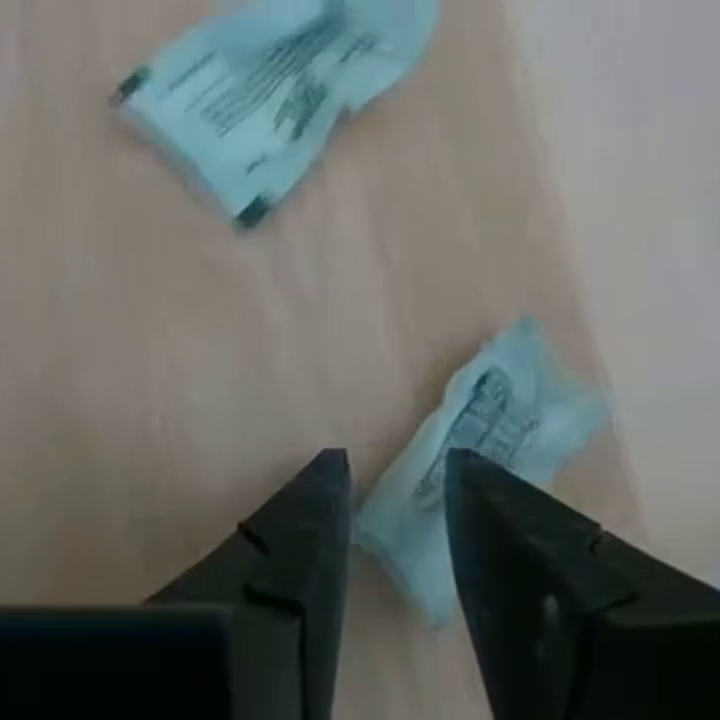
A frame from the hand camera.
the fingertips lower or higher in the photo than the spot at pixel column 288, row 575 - higher
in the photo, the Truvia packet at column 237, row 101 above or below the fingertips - above
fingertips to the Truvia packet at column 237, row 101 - 3 cm left, then 6 cm up, then 3 cm forward
